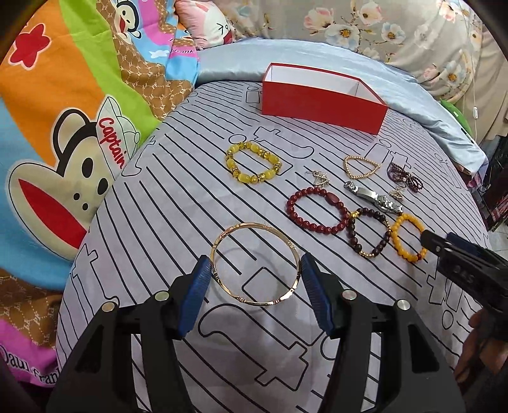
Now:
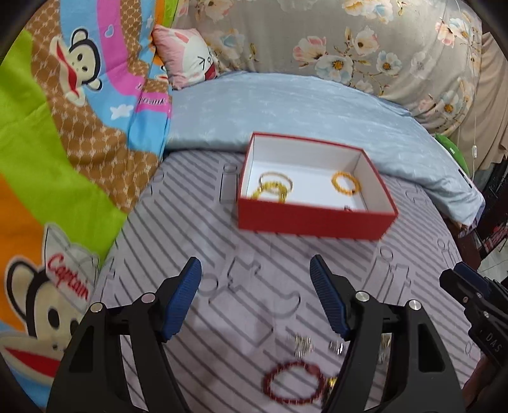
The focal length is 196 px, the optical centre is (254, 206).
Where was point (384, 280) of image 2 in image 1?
[384, 157]
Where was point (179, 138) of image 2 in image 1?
[209, 71]
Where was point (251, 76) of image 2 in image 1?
[266, 40]
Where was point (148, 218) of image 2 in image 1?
[187, 112]
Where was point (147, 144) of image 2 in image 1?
[182, 75]
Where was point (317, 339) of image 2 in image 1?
[332, 177]
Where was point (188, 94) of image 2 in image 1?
[210, 51]
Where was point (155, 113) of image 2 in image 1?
[186, 57]
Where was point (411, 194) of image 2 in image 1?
[409, 122]
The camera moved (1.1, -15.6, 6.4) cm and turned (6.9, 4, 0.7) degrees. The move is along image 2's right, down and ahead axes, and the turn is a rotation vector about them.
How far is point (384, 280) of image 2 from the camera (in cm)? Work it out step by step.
Same point in image 1: (384, 157)
Lens distortion: too large to triangulate
Depth ≈ 21.7 cm
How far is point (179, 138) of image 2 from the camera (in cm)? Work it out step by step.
Same point in image 1: (209, 71)
Lens distortion: too large to triangulate
Depth ≈ 38.6 cm
